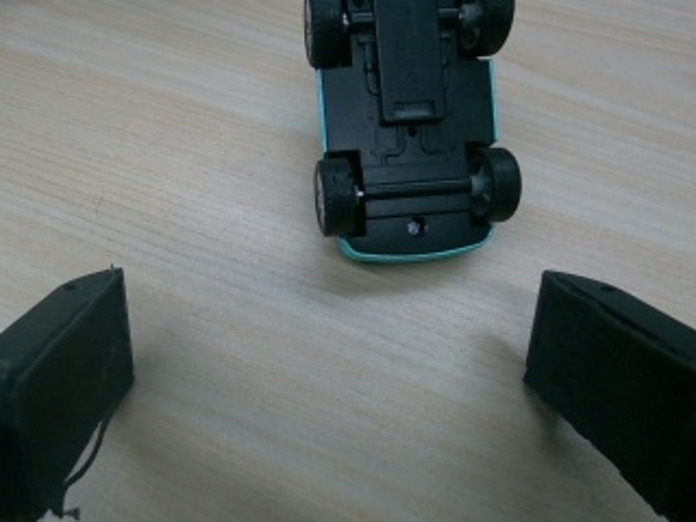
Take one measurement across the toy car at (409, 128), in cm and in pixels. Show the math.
Actual size: about 3.8 cm
Edges: (323, 133), (494, 124)
Apparent size = sqrt((494 - 323)^2 + (133 - 124)^2) = 171 px
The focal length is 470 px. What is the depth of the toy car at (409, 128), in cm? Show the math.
Depth = focal length * actual size / apparent size = 470 * 3.8 / 171 = 10.4 cm
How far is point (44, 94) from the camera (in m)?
0.141
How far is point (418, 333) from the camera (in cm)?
10.4
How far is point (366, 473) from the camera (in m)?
0.091
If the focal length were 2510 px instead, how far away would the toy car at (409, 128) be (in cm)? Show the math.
Depth = focal length * actual size / apparent size = 2510 * 3.8 / 171 = 55.8 cm
